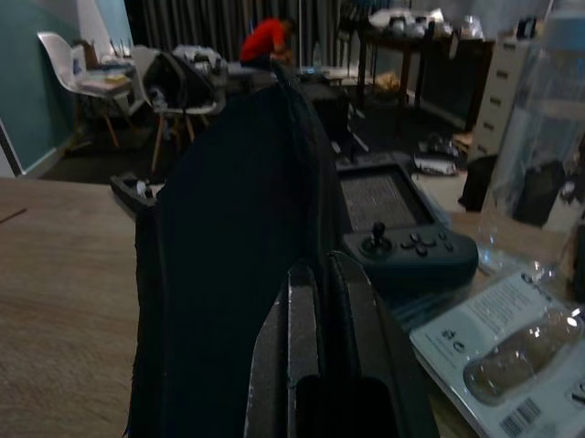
[request] How far back from the lens is point column 524, row 93? Answer in cm. A rough figure will do.
[reply] 31 cm
[request] How far back from the lens is point column 42, row 326? Answer in cm. A rough figure will do.
[reply] 32 cm
[request] How far back from the lens is point column 158, row 424? Answer in cm. A rough figure will do.
[reply] 12 cm
[request] How far back from the lens is point column 473, row 383? Answer in cm. A rough figure will do.
[reply] 23 cm
[request] How far back from the lens is point column 565, row 223? Answer in cm. A rough figure will do.
[reply] 30 cm
[request] How far back from the lens is point column 291, row 112? Answer in cm. A rough figure will do.
[reply] 13 cm
[request] please estimate depth for point column 114, row 408
Answer in cm. A rough figure will do.
[reply] 25 cm
